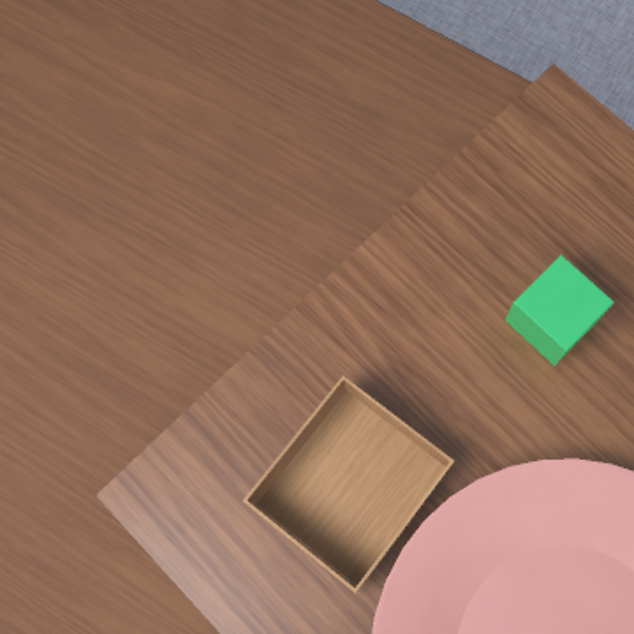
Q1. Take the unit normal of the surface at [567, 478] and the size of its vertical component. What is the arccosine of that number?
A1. 28 degrees

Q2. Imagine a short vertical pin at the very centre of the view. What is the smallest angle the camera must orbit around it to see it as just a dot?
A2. 16 degrees

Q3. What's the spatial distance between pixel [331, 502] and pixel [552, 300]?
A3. 16.9 cm

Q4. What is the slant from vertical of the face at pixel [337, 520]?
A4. 90 degrees

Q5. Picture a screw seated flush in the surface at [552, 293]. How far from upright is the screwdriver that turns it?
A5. 0 degrees

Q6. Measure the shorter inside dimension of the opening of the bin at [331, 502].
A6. 7.3 cm

